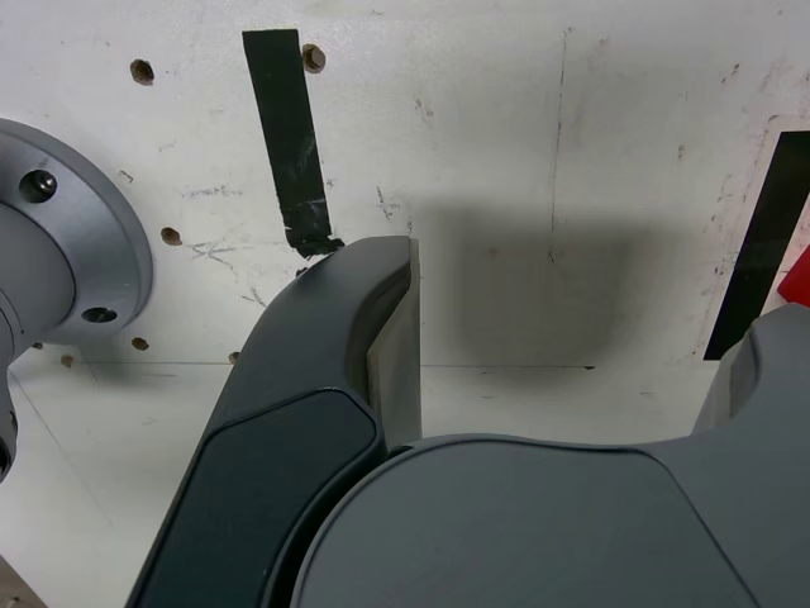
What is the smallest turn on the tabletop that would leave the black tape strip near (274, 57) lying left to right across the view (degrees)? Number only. 83
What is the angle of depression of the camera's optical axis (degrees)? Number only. 56
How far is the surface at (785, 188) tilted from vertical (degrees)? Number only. 90
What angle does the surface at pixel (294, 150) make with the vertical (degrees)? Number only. 90
